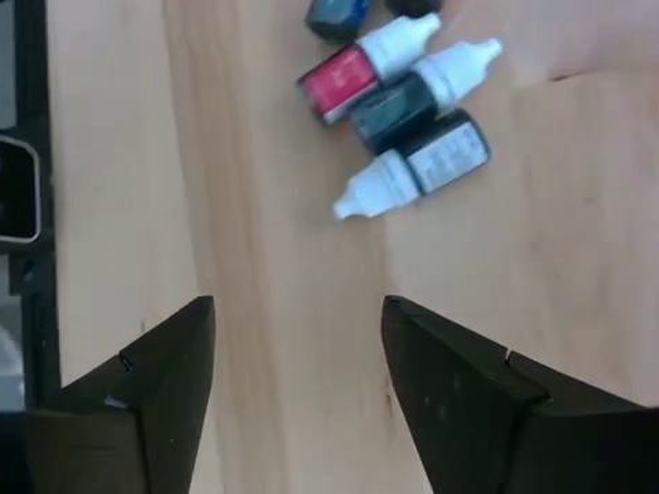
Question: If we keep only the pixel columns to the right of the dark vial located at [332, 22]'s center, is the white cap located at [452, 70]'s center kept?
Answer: Yes

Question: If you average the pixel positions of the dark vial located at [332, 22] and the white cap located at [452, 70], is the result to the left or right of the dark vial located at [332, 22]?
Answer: Right

